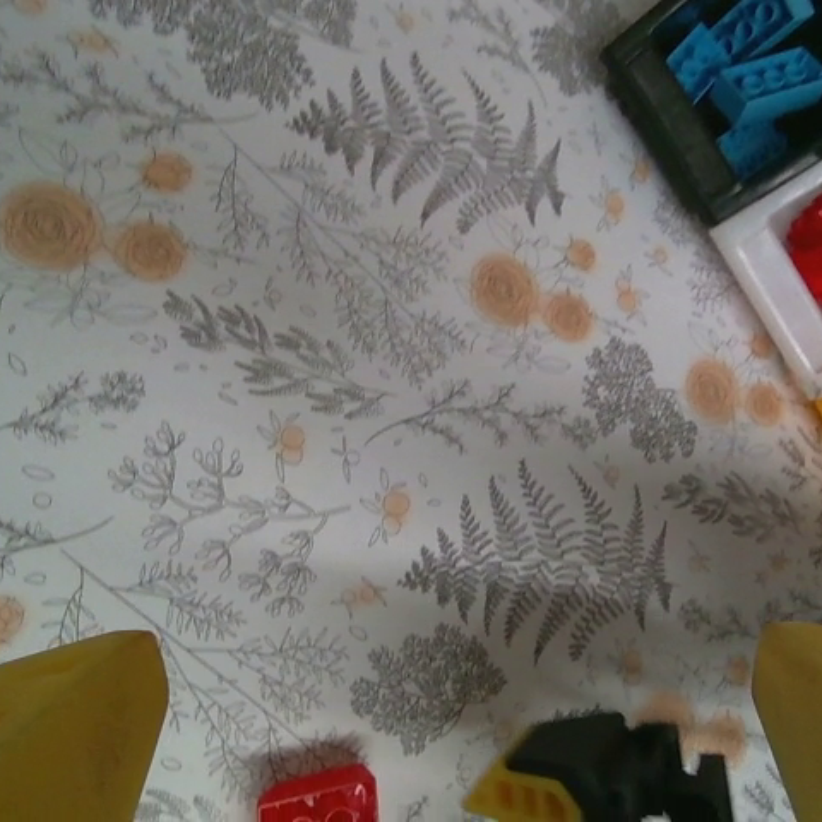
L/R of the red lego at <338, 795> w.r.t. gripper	Left.
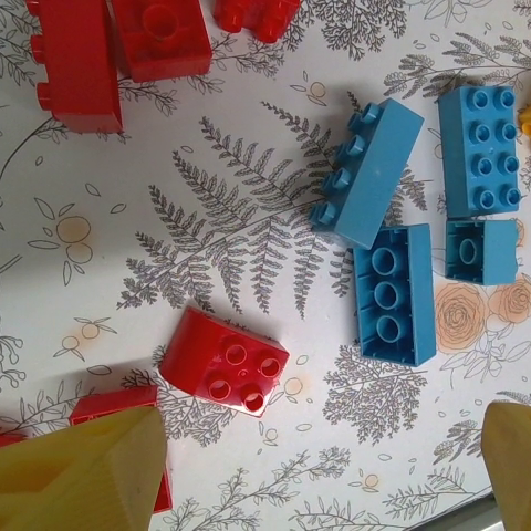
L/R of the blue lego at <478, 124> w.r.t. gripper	Right.
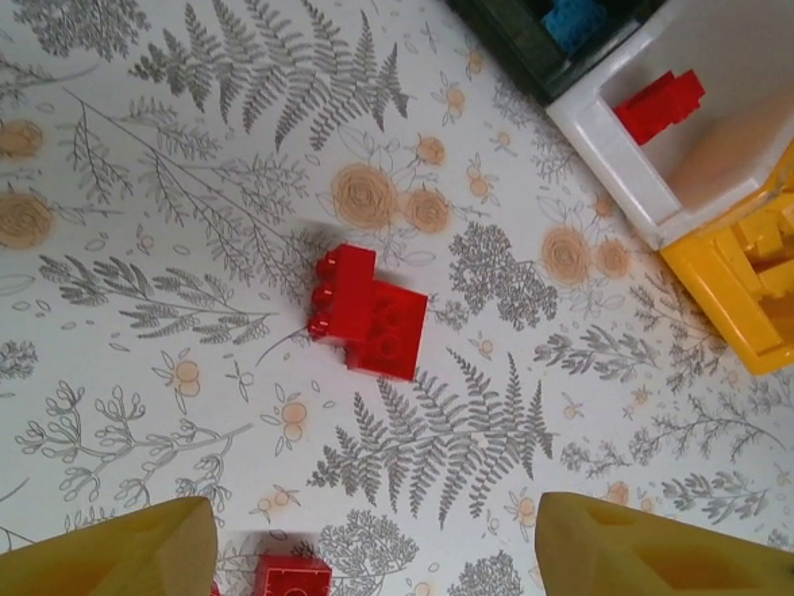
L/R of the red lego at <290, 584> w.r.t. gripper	Left.
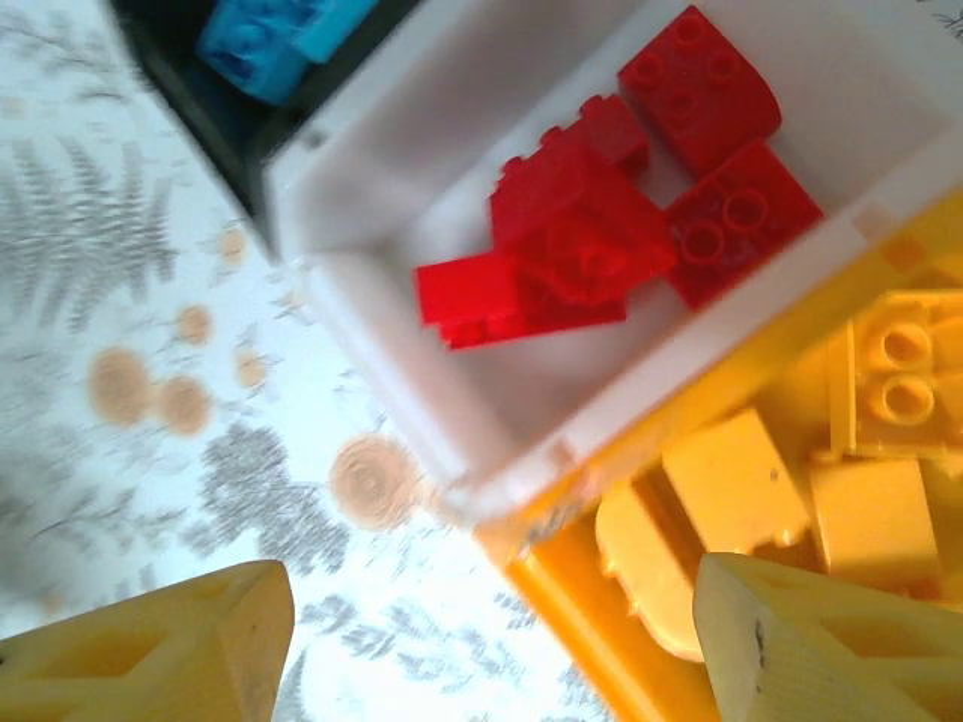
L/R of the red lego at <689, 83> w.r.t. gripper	Right.
